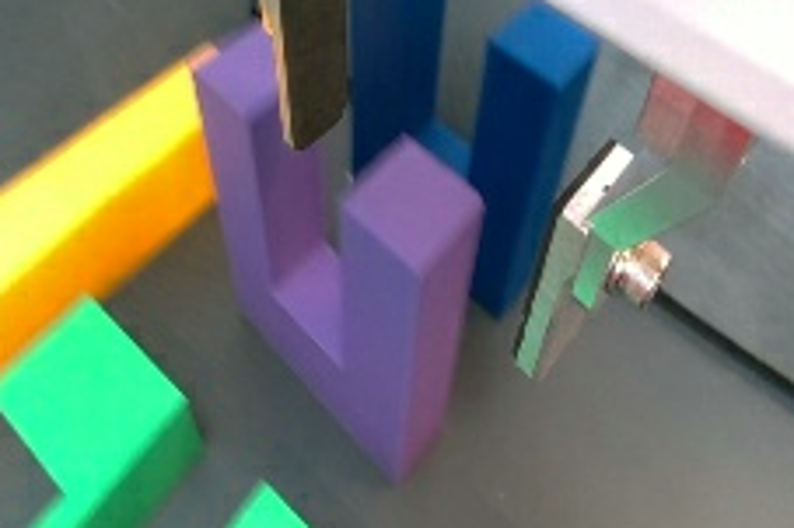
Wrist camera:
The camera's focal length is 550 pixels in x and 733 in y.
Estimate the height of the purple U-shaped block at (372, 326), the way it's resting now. 9.9 centimeters
